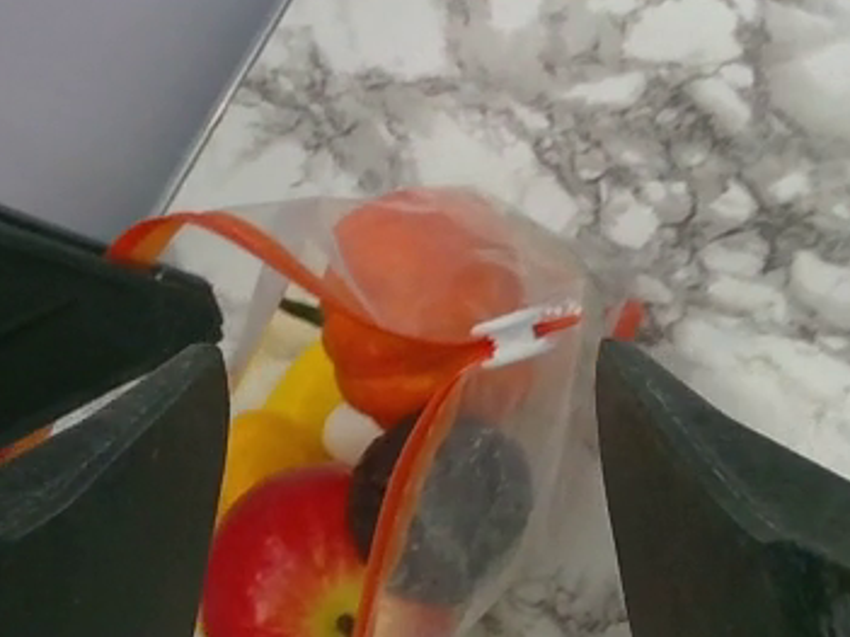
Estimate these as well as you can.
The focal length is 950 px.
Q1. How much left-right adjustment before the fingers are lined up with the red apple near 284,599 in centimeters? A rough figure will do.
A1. 4 centimeters to the left

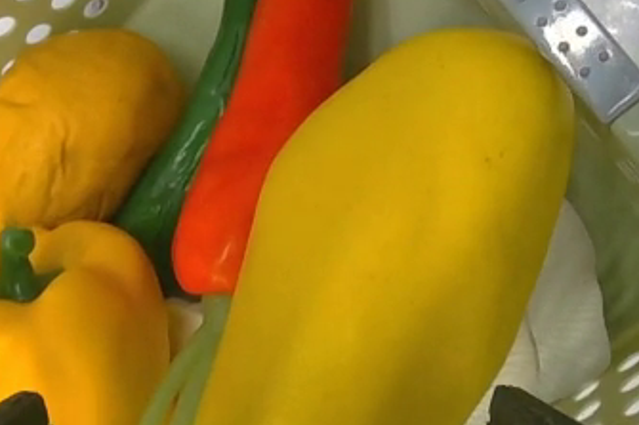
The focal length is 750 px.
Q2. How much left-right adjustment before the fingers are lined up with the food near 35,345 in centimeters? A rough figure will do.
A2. 6 centimeters to the left

